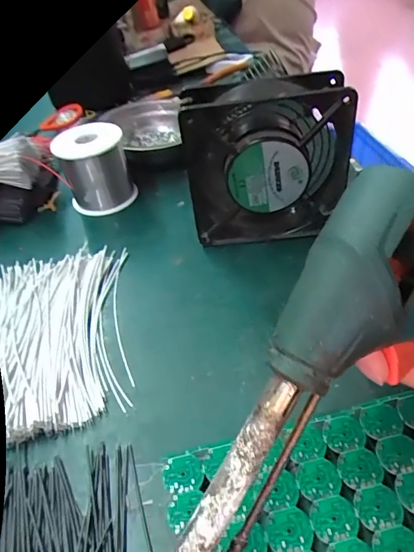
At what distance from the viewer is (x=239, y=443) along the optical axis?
5.99 inches

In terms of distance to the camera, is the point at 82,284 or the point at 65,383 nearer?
the point at 65,383

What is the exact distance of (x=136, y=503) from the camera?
0.693ft

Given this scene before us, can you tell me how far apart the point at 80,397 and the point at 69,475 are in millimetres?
45

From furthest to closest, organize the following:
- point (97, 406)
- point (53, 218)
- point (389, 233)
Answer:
point (53, 218)
point (97, 406)
point (389, 233)

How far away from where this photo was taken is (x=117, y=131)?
396 millimetres

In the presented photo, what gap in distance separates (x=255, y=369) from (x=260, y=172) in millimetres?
144

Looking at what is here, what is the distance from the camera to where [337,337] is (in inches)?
5.56

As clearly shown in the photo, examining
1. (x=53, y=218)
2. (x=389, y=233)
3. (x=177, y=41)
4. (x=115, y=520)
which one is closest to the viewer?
(x=389, y=233)

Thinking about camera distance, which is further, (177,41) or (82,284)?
(177,41)

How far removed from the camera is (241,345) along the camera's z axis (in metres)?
0.279

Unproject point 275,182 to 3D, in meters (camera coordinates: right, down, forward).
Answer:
(0.052, -0.070, 0.314)

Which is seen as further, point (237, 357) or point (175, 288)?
point (175, 288)

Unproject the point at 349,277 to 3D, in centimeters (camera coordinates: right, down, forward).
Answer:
(4.9, 0.1, 14.3)

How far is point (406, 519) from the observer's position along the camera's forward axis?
18.8 centimetres

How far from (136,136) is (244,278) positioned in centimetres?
28.1

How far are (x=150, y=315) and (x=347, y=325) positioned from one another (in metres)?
0.189

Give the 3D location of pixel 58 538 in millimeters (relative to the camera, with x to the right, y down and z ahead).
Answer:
(-72, 127, 200)

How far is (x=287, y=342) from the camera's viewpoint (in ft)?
0.487

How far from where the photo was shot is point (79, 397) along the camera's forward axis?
0.254 meters

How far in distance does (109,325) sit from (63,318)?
32 millimetres

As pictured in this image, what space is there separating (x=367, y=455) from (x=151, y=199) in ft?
0.991

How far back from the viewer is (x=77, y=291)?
0.319 metres
